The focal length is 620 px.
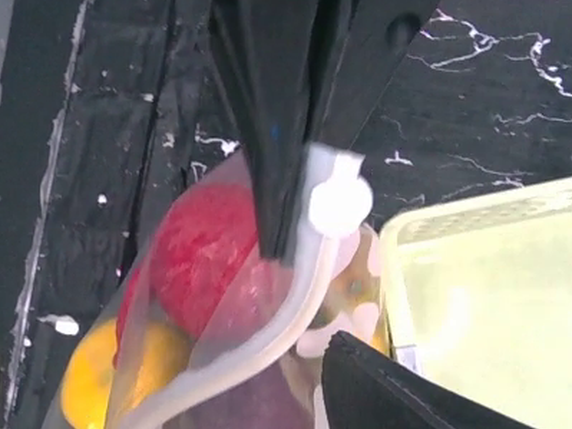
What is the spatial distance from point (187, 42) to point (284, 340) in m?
0.309

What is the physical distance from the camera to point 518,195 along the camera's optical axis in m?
0.328

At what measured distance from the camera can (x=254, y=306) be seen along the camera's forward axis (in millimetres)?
202

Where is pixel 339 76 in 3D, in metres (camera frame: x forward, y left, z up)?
(0.161, -0.012, 0.034)

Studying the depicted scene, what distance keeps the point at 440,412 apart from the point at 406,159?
1.074 ft

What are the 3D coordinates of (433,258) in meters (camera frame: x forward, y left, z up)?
(0.404, -0.088, -0.028)

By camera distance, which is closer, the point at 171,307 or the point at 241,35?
the point at 241,35

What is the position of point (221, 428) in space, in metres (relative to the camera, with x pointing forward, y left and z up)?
(0.212, 0.022, -0.074)

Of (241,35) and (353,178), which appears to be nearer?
(241,35)

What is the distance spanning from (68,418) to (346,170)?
0.206 meters

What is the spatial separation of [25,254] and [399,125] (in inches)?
10.44

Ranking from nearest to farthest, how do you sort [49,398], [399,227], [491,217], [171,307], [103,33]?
[171,307] < [399,227] < [491,217] < [49,398] < [103,33]

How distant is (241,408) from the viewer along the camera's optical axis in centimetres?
21.4

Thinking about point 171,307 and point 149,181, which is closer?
point 171,307

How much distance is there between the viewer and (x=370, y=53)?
0.520ft

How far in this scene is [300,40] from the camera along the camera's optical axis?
15.4 cm

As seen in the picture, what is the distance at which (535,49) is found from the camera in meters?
0.424

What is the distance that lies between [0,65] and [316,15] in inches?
14.09

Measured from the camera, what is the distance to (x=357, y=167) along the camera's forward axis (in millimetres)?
179

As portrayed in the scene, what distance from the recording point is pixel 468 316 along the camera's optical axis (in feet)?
1.307

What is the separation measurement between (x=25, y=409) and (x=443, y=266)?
293 millimetres

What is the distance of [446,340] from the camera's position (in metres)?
0.397

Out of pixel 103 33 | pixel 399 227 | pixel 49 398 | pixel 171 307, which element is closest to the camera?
pixel 171 307
